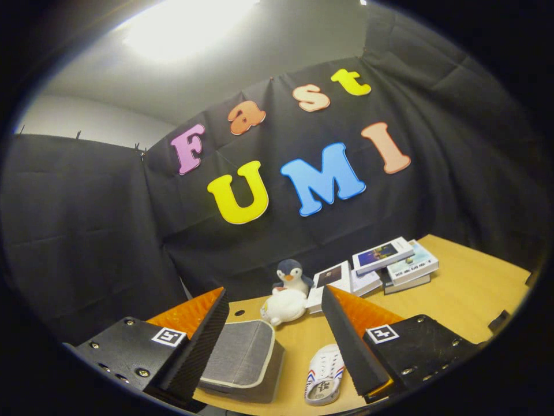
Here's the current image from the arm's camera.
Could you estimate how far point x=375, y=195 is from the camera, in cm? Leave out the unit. 87.8
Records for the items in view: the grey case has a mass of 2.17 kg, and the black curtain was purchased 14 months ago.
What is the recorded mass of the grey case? 2.17 kg
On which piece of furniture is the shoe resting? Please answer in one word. Table
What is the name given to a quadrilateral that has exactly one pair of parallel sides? Such a quadrilateral is called a trapezoid, or a trapezium in British usage.
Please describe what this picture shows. A two-jawed gripper is held over a wooden table with plush toys, a grey case, a white shoe and several flat boxes, in front of a black curtain bearing colourful letters that spell "Fast UMI".
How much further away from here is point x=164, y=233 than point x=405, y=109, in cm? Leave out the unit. 44.5
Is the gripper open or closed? It is open.
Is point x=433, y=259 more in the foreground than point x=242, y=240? yes
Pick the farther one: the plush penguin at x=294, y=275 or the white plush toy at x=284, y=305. plush penguin
